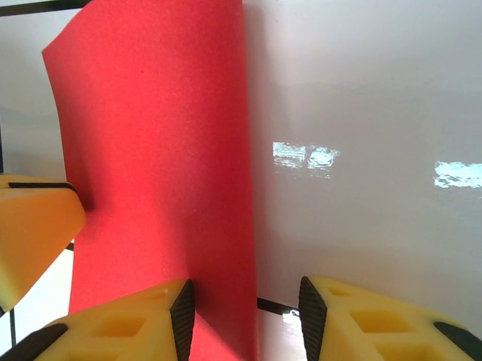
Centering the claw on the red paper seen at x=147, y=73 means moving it 3.4 centimetres left and 6.1 centimetres up.
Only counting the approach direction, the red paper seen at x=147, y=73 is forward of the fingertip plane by 3.8 centimetres.
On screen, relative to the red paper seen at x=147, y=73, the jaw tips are lower.
